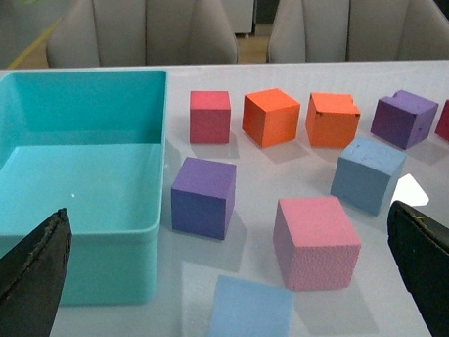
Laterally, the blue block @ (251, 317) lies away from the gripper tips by 4.1 cm right.
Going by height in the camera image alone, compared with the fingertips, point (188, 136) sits higher.
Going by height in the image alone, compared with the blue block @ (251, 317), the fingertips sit higher.
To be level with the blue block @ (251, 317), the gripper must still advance 9.4 cm.
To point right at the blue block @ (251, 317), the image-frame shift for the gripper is down.
